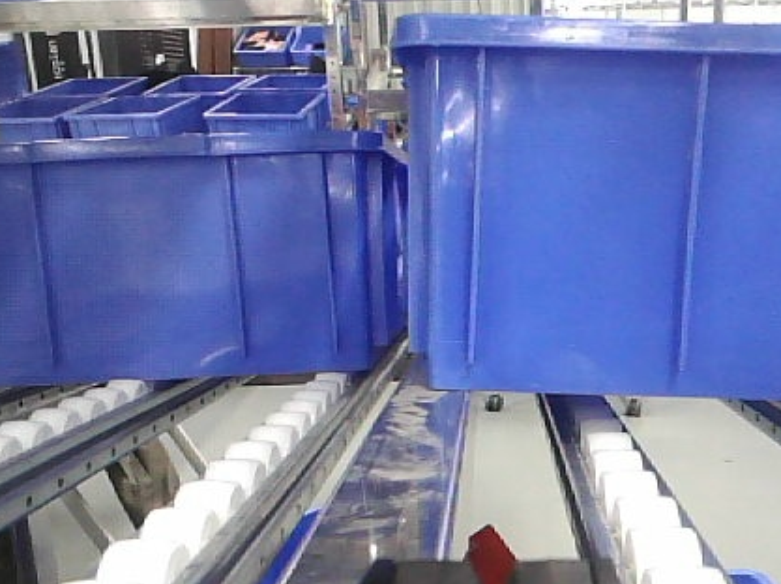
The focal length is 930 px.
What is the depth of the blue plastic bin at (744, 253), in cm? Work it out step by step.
Real size ≈ 17.6 cm
Edges: (741, 396), (751, 27)
Size in the image = sqrt((751 - 741)^2 + (396 - 27)^2) = 369 px
Distance from the camera = focal length * real size / size in the image = 930 * 17.6 / 369 = 44.4 cm
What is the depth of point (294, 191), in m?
0.660
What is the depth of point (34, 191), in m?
0.643
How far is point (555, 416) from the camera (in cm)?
56.6
